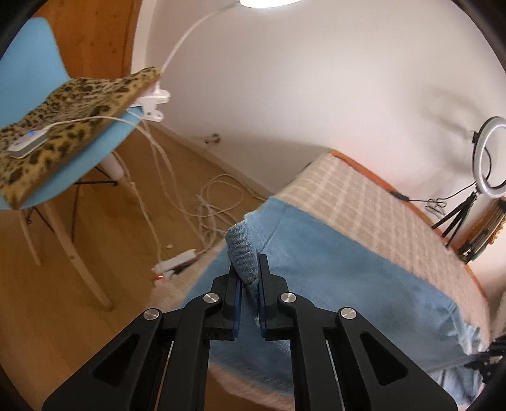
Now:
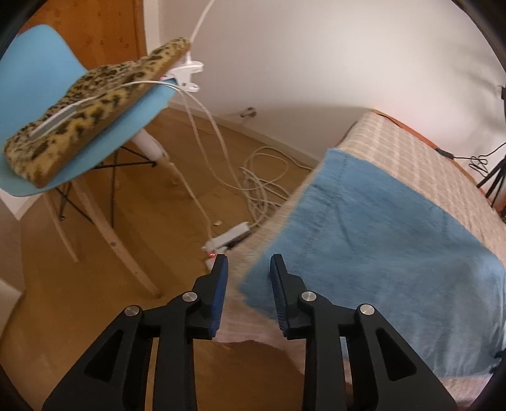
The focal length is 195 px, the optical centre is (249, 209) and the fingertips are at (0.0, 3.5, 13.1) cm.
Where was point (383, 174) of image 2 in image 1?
[319, 223]
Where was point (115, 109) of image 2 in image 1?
[80, 143]
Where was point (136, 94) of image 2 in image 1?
[99, 129]
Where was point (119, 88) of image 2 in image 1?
[85, 122]
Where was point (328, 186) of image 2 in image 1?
[265, 229]
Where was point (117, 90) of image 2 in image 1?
[83, 123]
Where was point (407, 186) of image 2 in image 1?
[343, 234]
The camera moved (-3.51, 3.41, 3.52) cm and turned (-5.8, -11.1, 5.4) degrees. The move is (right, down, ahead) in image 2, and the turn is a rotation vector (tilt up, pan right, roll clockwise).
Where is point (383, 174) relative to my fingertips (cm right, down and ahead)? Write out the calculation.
Same point in image 1: (319, 223)
Lens distortion: too large to triangulate
Estimated depth ≈ 23.2 cm
Right of the camera ≈ 19.6 cm
Down from the camera ≈ -5.2 cm
Offset = (right, down, depth) - fingertips = (19.6, -5.2, 23.2) - (0.0, 3.5, 13.1) = (19.6, -8.7, 10.1) cm
Between the fingers? no
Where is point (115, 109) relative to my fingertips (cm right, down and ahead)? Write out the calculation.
Same point in image 1: (80, 143)
Lens distortion: too large to triangulate
Estimated depth ≈ 17.2 cm
Right of the camera ≈ -16.1 cm
Down from the camera ≈ -12.1 cm
Offset = (right, down, depth) - fingertips = (-16.1, -12.1, 17.2) - (0.0, 3.5, 13.1) = (-16.1, -15.6, 4.1) cm
Between the fingers? no
